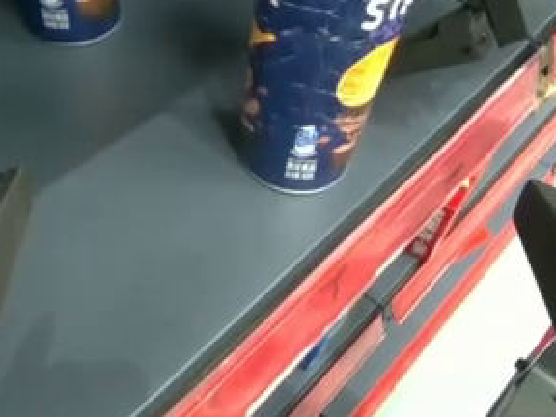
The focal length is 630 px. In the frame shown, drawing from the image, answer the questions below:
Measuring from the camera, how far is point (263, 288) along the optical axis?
32.9cm

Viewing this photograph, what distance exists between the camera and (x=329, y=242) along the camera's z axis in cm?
35.8

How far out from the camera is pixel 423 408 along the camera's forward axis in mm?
1265

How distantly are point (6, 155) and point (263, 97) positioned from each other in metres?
0.152

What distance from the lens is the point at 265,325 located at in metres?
0.322

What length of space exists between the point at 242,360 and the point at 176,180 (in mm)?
114

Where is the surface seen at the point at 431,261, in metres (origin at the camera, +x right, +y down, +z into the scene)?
(0.216, 0.076, 0.916)

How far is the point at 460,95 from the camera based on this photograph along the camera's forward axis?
450 millimetres

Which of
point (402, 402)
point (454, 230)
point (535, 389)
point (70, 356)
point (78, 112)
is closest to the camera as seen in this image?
point (70, 356)

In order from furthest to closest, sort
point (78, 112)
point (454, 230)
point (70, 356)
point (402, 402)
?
1. point (402, 402)
2. point (454, 230)
3. point (78, 112)
4. point (70, 356)

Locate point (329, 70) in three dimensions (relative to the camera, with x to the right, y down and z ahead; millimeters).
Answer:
(25, -68, 318)

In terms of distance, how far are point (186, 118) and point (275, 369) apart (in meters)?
0.164

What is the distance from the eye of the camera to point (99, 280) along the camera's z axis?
316 millimetres

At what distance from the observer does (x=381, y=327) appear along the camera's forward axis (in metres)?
0.850

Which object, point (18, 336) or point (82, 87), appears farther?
point (82, 87)

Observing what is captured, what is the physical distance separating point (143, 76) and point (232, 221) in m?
0.129

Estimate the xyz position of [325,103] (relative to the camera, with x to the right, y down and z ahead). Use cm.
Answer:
(2.4, -5.4, 33.1)

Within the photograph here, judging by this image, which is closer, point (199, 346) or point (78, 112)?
point (199, 346)

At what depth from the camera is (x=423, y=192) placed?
16.30 inches

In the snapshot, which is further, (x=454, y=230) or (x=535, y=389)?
(x=454, y=230)

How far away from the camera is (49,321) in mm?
298

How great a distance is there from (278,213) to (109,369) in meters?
0.131

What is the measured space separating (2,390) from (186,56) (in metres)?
0.252
